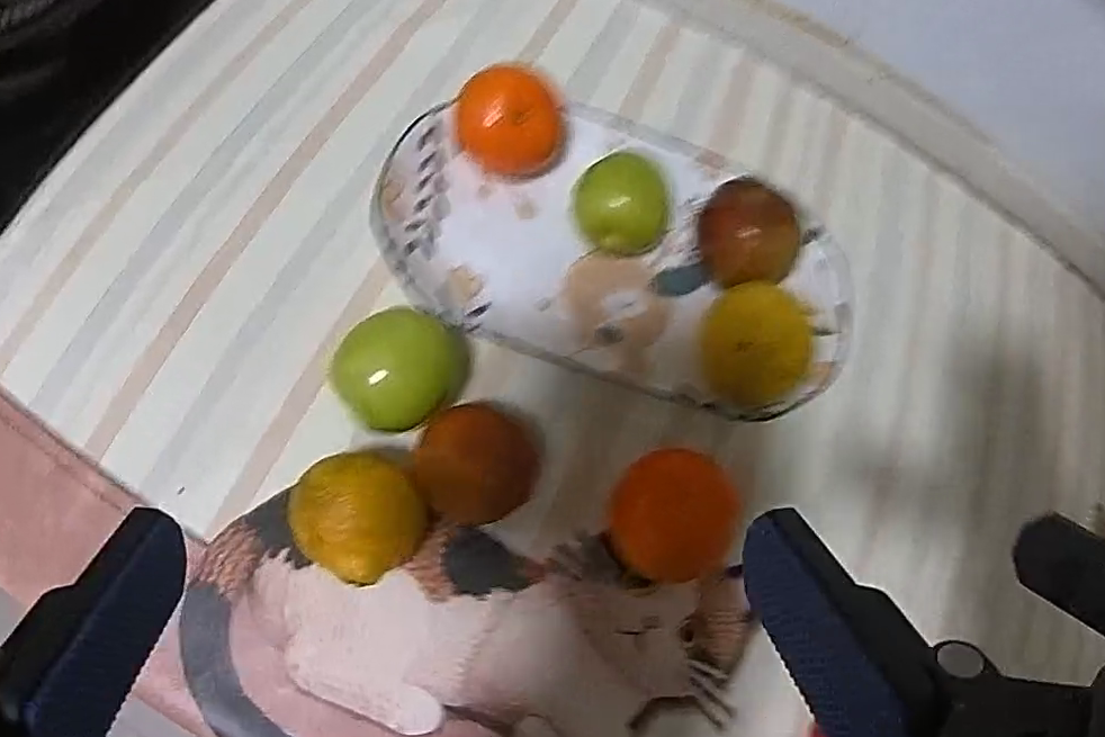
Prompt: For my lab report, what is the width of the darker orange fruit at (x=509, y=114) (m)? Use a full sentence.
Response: The true width of the darker orange fruit at (x=509, y=114) is 0.059 metres.

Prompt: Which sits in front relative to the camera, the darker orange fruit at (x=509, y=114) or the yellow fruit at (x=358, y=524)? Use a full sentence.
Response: Between the darker orange fruit at (x=509, y=114) and the yellow fruit at (x=358, y=524), the one that comes first in depth is the yellow fruit.

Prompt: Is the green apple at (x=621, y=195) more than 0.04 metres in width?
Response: yep

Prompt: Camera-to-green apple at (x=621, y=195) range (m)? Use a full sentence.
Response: The range from the camera to the green apple at (x=621, y=195) is 0.343 metres.

